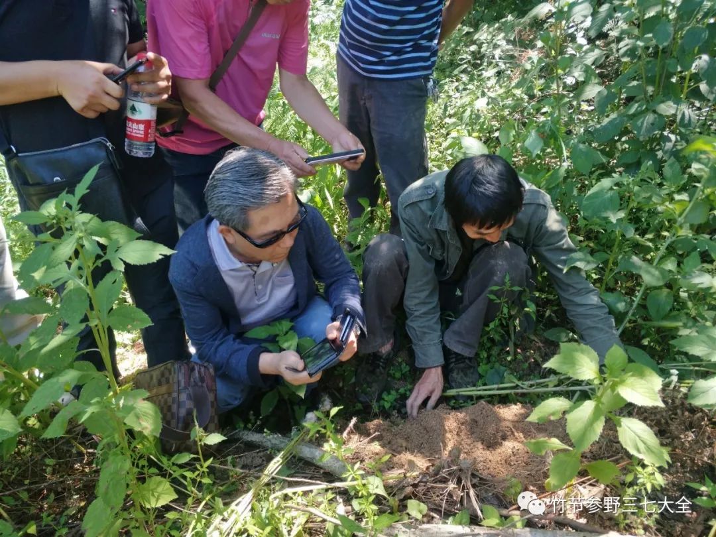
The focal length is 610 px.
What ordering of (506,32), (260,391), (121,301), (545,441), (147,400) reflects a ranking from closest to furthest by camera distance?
(545,441), (147,400), (260,391), (121,301), (506,32)

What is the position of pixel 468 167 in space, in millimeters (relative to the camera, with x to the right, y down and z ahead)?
(414, -379, 2299)

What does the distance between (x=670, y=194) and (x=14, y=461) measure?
2823 mm

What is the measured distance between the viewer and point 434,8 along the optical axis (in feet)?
9.32

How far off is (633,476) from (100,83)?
209 cm

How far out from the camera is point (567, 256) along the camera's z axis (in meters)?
2.51

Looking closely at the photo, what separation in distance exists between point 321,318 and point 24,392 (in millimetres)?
1114

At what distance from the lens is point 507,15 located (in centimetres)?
570

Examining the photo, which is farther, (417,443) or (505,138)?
(505,138)

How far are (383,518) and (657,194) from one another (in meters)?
1.56

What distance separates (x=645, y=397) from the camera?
4.77ft

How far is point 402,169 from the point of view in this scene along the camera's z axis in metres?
3.09

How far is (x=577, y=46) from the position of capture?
3371 mm

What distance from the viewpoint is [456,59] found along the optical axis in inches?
214

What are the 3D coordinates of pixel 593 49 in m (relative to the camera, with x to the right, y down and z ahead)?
(1.18, -1.09, 3.06)

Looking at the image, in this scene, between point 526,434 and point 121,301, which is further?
point 121,301

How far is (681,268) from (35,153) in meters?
2.41

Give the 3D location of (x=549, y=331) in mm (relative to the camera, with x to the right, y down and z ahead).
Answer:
(827, 273, 2643)

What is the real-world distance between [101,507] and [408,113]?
216 cm

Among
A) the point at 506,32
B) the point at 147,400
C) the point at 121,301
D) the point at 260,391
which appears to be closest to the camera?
the point at 147,400

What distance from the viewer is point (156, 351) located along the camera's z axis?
274cm

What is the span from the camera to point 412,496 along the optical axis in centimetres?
198

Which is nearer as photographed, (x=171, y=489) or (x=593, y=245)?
(x=171, y=489)
